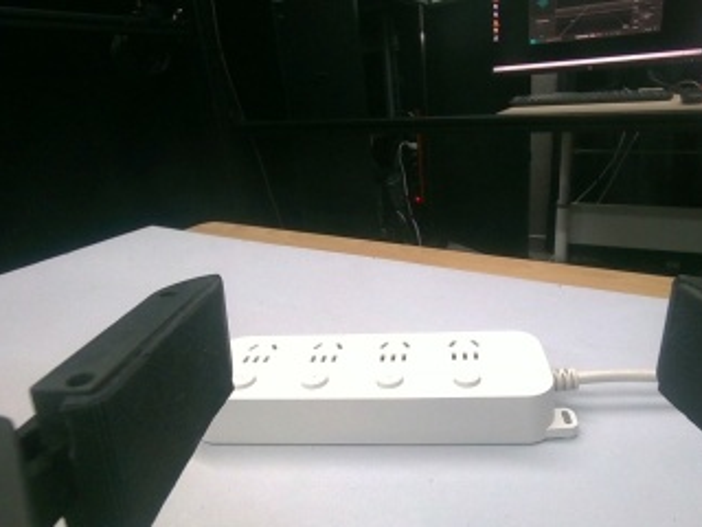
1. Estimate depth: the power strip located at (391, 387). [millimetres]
approximately 253 millimetres
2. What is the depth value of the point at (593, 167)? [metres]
approximately 1.850 metres
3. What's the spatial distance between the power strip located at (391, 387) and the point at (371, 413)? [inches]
approximately 0.7 inches
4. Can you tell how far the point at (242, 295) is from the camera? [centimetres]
approximately 47.0 centimetres
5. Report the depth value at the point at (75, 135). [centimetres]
approximately 96.9 centimetres
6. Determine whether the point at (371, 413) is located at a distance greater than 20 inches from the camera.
nope
